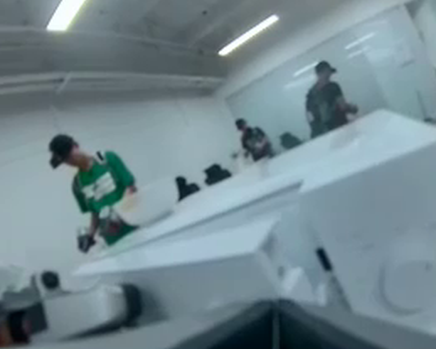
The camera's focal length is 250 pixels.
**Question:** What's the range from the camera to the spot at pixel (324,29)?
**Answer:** The spot at pixel (324,29) sits about 4.281 m away.

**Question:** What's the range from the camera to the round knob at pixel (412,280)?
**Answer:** The round knob at pixel (412,280) sits about 0.109 m away.

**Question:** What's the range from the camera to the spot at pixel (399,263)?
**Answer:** The spot at pixel (399,263) sits about 0.113 m away.

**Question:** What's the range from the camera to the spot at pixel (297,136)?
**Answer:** The spot at pixel (297,136) sits about 5.118 m away.

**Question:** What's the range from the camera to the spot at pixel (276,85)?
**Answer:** The spot at pixel (276,85) sits about 5.087 m away.

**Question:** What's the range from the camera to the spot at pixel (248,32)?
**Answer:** The spot at pixel (248,32) sits about 4.188 m away.

